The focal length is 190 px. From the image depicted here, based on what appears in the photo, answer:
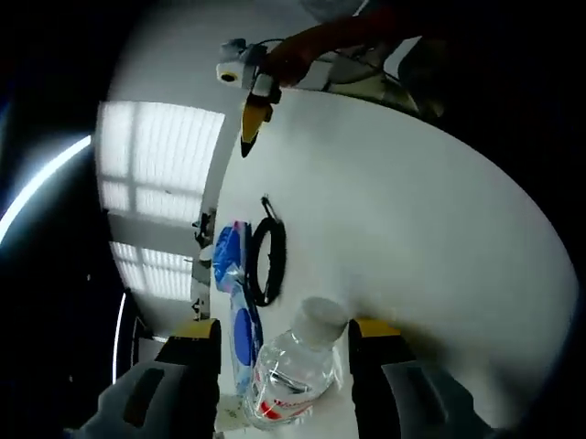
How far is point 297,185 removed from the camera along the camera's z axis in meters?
0.26

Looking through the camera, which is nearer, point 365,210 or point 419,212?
point 419,212

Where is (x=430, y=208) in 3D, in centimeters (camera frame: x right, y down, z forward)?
(8.2, -1.4, 9.1)

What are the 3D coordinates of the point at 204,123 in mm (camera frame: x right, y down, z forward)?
(-926, -1177, 1721)

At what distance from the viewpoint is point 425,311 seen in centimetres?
8.2

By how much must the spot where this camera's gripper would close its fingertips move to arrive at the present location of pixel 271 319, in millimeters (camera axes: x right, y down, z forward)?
(-23, 74, 128)

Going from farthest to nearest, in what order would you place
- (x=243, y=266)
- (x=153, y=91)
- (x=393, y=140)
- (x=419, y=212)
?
(x=153, y=91) → (x=243, y=266) → (x=393, y=140) → (x=419, y=212)

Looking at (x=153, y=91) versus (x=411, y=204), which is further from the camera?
(x=153, y=91)

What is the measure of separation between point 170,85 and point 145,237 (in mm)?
2259

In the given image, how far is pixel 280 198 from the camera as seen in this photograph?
0.30 m

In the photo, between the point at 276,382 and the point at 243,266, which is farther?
the point at 243,266

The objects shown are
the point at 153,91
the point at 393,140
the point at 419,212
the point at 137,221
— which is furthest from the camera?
the point at 137,221

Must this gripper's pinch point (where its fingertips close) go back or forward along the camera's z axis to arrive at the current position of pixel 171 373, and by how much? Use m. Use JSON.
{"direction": "back", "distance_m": 0.077}

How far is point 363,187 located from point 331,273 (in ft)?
0.25

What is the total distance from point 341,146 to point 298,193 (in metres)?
0.09

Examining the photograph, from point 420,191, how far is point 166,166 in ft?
8.31

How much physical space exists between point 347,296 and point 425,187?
0.10 metres

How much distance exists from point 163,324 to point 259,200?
6007mm

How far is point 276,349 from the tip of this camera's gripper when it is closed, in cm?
4.2

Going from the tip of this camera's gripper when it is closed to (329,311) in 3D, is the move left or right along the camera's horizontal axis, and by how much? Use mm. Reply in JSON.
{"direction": "right", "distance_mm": 29}

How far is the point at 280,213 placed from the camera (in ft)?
0.95

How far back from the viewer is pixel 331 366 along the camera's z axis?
126mm

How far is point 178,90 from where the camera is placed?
1.36 meters

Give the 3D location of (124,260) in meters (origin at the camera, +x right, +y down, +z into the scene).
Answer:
(-3.094, 0.542, 2.628)

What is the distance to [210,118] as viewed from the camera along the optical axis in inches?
67.04

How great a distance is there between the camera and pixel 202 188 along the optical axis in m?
2.24

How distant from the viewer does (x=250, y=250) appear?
0.34 metres
